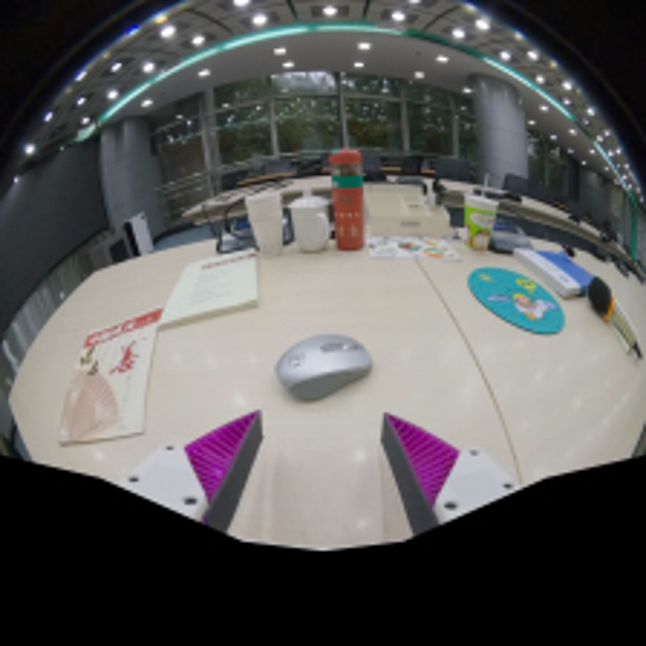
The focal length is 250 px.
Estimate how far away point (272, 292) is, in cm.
41.9
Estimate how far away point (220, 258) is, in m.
0.553
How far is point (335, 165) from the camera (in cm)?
43.6
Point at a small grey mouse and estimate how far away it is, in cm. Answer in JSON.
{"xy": [318, 367], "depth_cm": 23.7}
